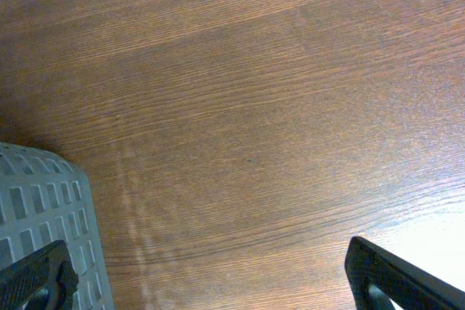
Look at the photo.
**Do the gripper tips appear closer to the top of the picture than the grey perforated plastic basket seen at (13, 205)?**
No

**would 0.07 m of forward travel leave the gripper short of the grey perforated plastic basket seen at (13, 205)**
Yes

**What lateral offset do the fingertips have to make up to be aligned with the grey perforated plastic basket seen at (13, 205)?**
Left 0.151 m

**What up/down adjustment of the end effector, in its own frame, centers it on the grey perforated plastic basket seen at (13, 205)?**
Down 0.055 m

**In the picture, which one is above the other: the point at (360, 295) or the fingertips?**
The fingertips

